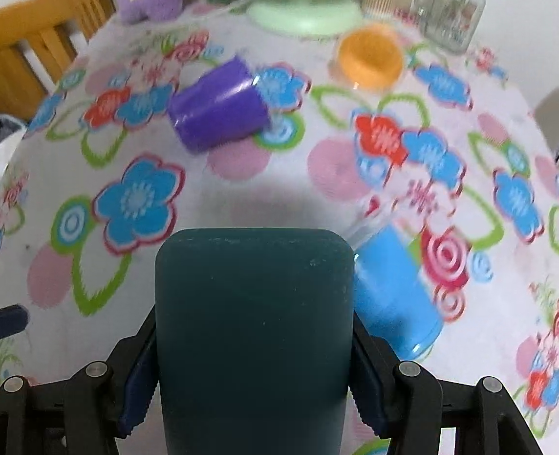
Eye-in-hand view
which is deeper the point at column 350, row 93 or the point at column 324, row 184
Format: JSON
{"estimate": "point at column 350, row 93"}
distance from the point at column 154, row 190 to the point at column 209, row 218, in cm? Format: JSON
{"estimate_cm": 5.8}
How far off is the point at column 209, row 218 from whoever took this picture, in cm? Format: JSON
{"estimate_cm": 22.7}
